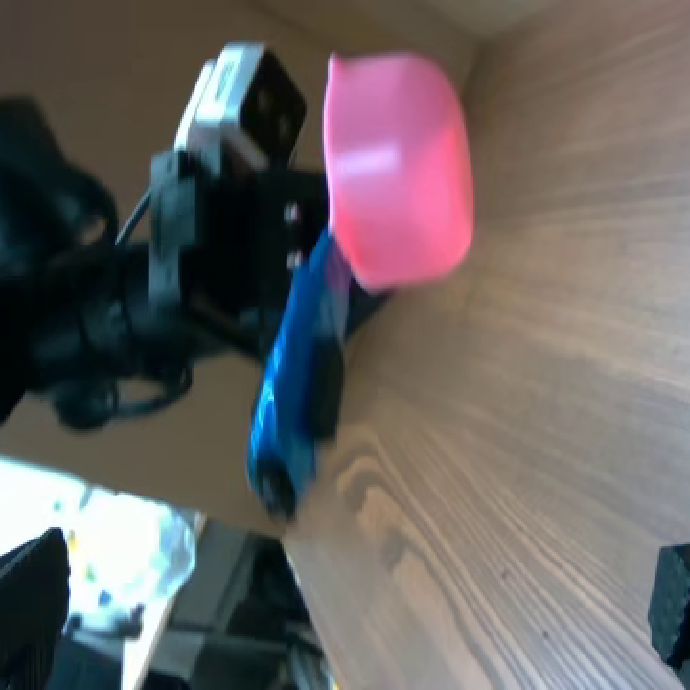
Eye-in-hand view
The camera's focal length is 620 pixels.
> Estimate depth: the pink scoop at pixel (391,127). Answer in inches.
6.8
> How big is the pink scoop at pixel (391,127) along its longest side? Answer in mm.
69
